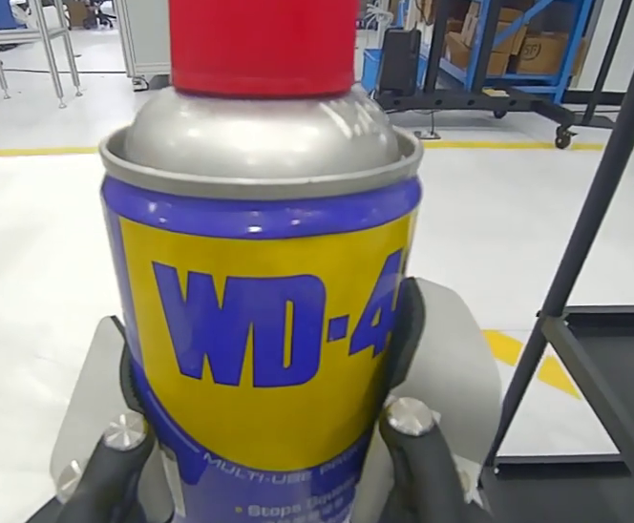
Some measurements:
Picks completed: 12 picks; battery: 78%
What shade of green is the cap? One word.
Red
Distance of pixel [624, 254] from the lens? Measure in cm. A rough figure will do.
154 cm.
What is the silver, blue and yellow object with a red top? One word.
Can
distance camera pixel [426, 295]
Measure in cm. A rough figure will do.
10 cm.
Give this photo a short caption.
Gripper holding a WD-40 can
Say the depth of pixel [552, 63]. Measure in cm. A rough figure will do.
291 cm.
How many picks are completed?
12 picks
